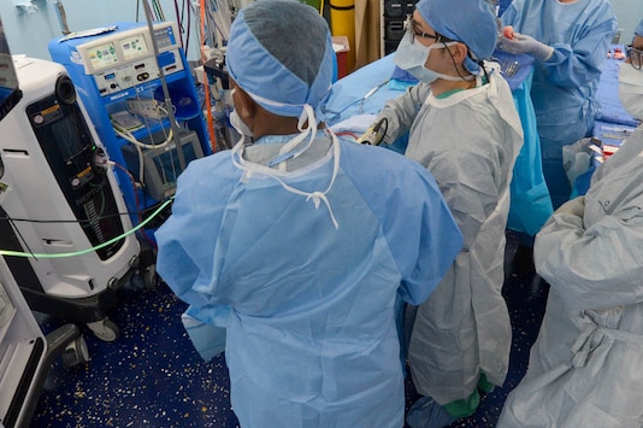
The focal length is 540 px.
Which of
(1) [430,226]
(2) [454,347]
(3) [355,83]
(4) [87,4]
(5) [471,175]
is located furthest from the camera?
(4) [87,4]

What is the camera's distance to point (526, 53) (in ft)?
6.53

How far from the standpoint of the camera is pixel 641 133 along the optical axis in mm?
1199

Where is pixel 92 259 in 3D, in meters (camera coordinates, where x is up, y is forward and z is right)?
(-0.17, 2.30, -0.92)

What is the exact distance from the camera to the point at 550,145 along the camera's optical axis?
238 cm

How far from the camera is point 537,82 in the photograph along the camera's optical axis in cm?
230

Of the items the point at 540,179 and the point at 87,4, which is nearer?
the point at 540,179

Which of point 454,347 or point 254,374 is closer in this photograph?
point 254,374

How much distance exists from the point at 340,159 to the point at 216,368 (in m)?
1.49

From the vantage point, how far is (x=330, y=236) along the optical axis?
1062mm

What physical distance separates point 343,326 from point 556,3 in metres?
1.96

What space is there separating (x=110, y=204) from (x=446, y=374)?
1.54m

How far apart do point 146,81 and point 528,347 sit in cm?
203

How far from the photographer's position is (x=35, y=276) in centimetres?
234

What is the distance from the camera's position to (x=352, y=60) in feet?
15.5

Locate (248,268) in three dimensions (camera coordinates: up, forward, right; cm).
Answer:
(-10, 108, -14)

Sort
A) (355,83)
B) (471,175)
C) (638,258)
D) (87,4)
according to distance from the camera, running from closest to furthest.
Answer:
1. (638,258)
2. (471,175)
3. (355,83)
4. (87,4)

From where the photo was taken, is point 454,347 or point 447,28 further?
point 454,347

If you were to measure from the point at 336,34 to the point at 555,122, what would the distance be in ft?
9.20

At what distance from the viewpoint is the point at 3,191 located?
1788 millimetres

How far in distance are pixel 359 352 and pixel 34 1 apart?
158 inches

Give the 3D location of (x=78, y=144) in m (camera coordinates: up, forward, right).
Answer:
(0.28, 2.14, -0.92)

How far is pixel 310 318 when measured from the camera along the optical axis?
3.81ft
